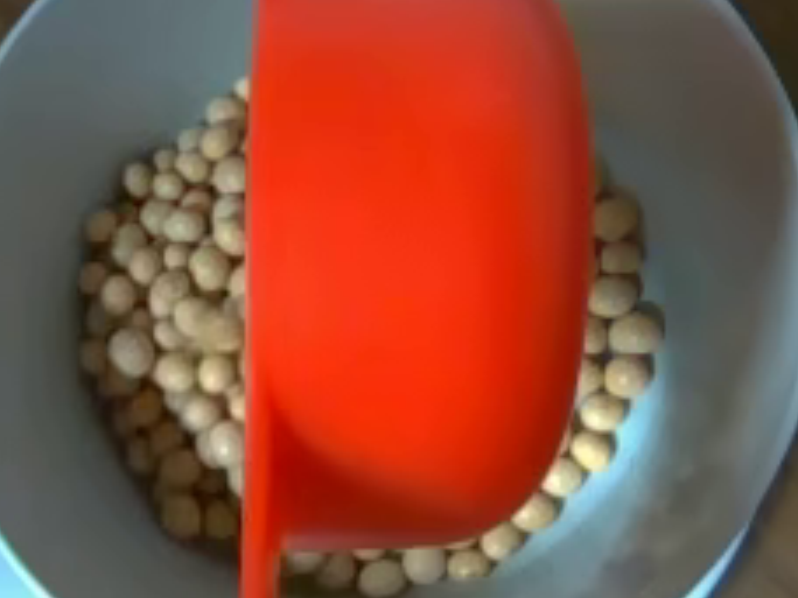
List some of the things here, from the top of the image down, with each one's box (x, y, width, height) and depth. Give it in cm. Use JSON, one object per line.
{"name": "chickpea", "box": [592, 192, 48, 49], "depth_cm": 18.1}
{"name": "chickpea", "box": [588, 276, 52, 42], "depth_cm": 18.0}
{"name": "chickpea", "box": [105, 329, 49, 52], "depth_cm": 18.5}
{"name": "chickpea", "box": [602, 357, 49, 42], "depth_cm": 17.8}

